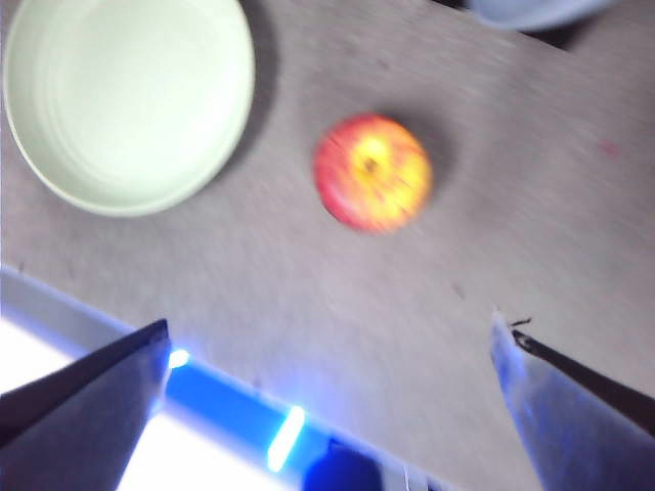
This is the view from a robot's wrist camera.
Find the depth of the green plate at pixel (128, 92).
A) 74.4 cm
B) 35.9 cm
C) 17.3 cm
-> B
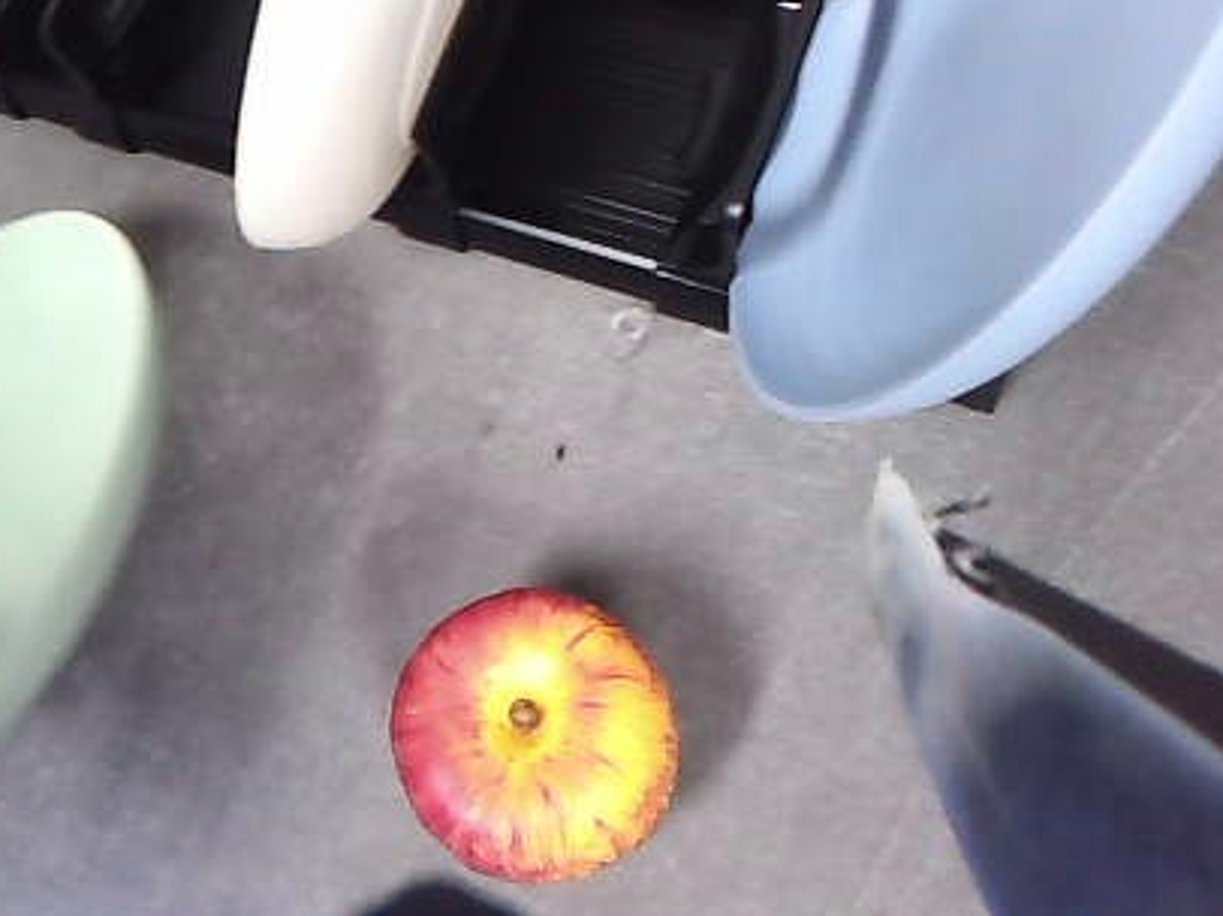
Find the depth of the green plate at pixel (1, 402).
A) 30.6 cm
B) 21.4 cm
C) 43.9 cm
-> C
